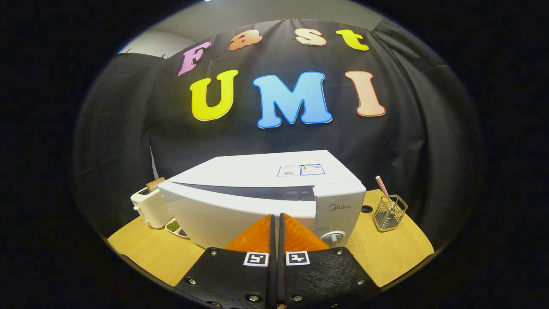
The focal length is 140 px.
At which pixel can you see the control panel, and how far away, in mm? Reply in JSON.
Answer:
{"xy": [337, 214], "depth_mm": 164}

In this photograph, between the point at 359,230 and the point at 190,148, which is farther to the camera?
the point at 190,148

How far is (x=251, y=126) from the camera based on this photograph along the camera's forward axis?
0.625 m

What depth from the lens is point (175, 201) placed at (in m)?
0.210

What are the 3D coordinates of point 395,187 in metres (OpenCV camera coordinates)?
(0.633, 0.169, 0.549)

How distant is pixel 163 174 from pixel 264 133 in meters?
0.831

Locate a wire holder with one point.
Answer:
[389,213]

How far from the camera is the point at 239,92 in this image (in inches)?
23.43

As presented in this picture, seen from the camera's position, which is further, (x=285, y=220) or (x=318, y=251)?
(x=285, y=220)

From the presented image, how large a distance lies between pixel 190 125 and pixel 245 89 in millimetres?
385

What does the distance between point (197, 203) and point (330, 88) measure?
0.668 metres

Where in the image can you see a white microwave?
[257, 171]

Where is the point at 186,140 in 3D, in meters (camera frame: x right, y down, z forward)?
(-0.533, -0.130, 0.686)

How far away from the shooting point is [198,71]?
593 mm

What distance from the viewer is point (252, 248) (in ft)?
0.265

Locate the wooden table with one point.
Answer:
(394, 253)

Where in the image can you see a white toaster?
[147, 208]

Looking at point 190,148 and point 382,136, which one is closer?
point 382,136

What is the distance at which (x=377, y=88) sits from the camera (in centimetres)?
47.7

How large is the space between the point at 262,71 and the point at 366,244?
877 millimetres

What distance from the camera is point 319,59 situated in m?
0.499

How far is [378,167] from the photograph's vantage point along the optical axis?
0.567 meters
